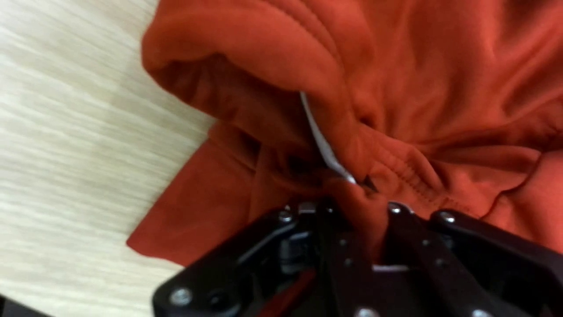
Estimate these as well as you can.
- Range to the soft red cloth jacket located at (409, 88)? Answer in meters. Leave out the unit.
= 0.164
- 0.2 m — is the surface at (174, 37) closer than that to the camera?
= Yes.
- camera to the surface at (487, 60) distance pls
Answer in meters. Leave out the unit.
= 0.156
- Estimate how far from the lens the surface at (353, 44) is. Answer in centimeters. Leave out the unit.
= 13.9
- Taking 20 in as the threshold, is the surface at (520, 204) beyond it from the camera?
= No.
